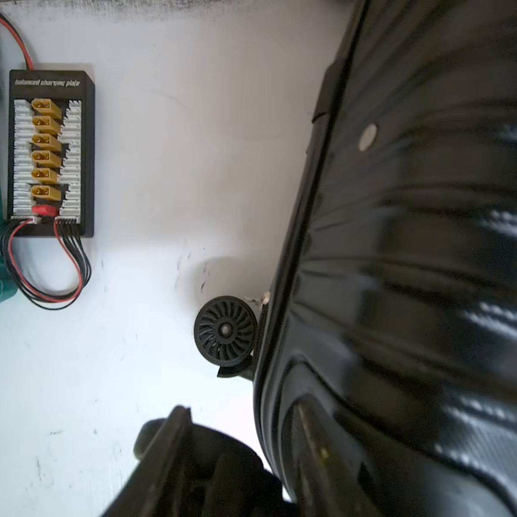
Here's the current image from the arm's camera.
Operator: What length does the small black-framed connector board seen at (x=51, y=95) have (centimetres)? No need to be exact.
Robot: 14
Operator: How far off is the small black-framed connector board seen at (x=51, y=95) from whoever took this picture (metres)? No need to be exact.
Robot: 0.25
